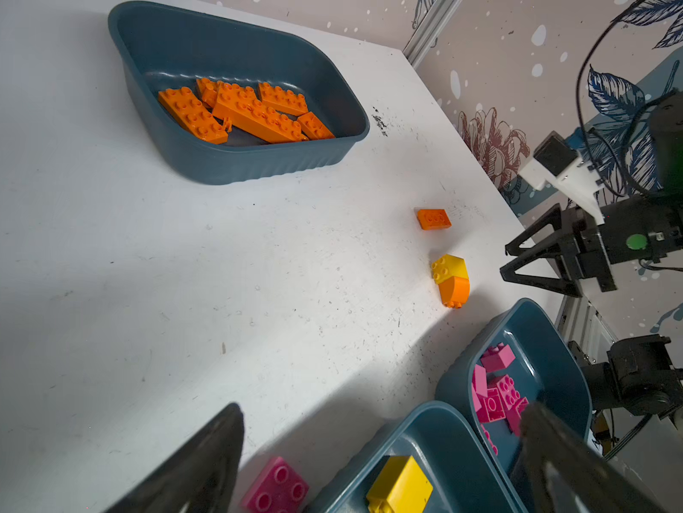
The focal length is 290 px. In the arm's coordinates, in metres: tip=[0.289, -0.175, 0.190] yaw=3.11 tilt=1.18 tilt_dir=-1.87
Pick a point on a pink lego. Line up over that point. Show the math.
Pink lego: pixel (277, 492)
Going straight down, the gripper lands at: (250, 451)
Gap right in the picture ≈ 0.019 m
Gap up in the picture ≈ -0.022 m
Picture right, in the arm's axes = (cos(yaw), sin(yaw)) = (cos(3.11), sin(3.11)) = (-1.000, 0.032)
Picture up, in the arm's axes = (-sin(yaw), cos(yaw)) = (-0.032, -1.000)
Move = gap right × picture right + gap up × picture up = 0.019 × (-1.000, 0.032) + (-0.022) × (-0.032, -1.000) = (-0.018, 0.023) m
New position = tip + move = (0.289, -0.175) + (-0.018, 0.023) = (0.271, -0.152) m
Distance to move = √((-0.018)² + 0.023²) = 0.029 m
Lined up to begin with (within 0.02 m)? 0.029 ≥ 0.02, so no
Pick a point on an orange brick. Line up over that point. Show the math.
Orange brick: pixel (291, 104)
Going straight down, the gripper lands at: (250, 451)
Gap right in the picture ≈ -0.047 m (as if seen from straight overhead; perspective puts the point's pixel right of the landing spot)
Gap up in the picture ≈ 0.366 m
Picture right, in the arm's axes = (cos(yaw), sin(yaw)) = (cos(3.11), sin(3.11)) = (-1.000, 0.032)
Picture up, in the arm's axes = (-sin(yaw), cos(yaw)) = (-0.032, -1.000)
Move = gap right × picture right + gap up × picture up = -0.047 × (-1.000, 0.032) + 0.366 × (-0.032, -1.000) = (0.035, -0.368) m
New position = tip + move = (0.289, -0.175) + (0.035, -0.368) = (0.324, -0.543) m
Distance to move = √(0.035² + (-0.368)²) = 0.370 m
Lined up to begin with (within 0.02 m)? 0.370 ≥ 0.02, so no
